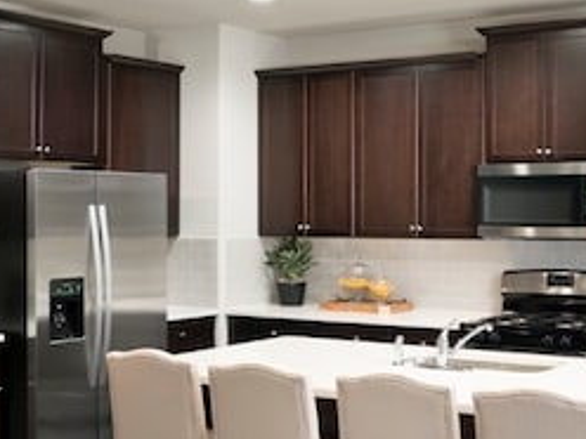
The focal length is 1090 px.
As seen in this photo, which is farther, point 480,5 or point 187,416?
point 480,5

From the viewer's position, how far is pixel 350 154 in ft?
22.0

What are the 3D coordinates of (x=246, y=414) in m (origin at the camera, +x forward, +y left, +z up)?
(3.46, 0.14, -0.62)

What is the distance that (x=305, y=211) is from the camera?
6895mm

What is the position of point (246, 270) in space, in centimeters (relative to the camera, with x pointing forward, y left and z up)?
(702, 29, -33)

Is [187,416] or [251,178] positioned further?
[251,178]

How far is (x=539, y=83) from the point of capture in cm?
582

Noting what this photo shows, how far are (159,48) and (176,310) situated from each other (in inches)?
66.1

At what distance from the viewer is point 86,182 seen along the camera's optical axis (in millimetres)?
5639

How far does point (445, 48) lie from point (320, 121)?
0.90 meters

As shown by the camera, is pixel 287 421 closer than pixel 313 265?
Yes

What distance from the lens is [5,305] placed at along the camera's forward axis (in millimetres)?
5536

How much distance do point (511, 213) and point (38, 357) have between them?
2584 mm

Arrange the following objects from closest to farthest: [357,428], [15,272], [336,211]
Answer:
1. [357,428]
2. [15,272]
3. [336,211]

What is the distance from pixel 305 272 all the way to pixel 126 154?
4.50 feet

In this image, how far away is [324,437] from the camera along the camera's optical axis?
3.98m

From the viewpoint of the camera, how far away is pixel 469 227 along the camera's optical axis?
621 cm

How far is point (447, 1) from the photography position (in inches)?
234

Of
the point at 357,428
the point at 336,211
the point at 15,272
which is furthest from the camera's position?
the point at 336,211

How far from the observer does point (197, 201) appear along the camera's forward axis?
6.96 m

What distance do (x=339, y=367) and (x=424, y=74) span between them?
9.12 feet

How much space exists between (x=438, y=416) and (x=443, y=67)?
3600 mm

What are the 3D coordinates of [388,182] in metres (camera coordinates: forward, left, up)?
(6.56, -0.58, 0.22)
